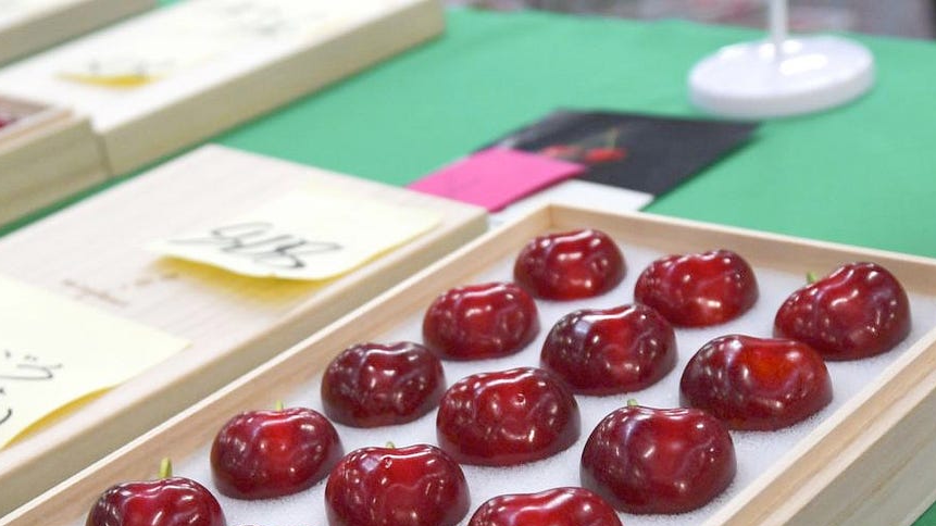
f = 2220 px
between the point at (x=839, y=321) and the pink paper which is further from camera The pink paper.
Where along the depth axis is the wooden box @ (x=102, y=278), counting from the camera? (in centimetres) 60.4 cm.
Tell me the distance between the camera and the point at (x=919, y=302). (in centimetres) 48.9 cm.
Range to the point at (x=470, y=403)? (in centimetres) 46.9 cm.
What's the depth to the point at (x=382, y=55)? (in centimetres) 78.6 cm.
